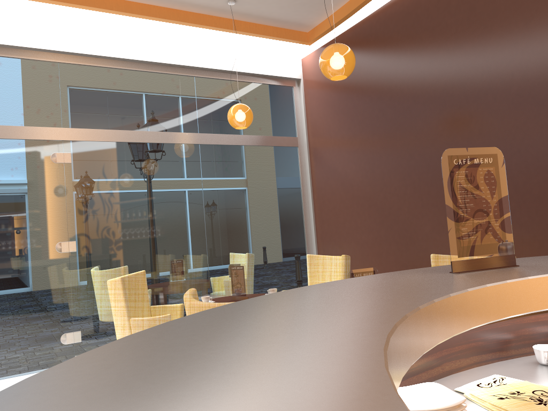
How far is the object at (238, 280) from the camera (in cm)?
440.4
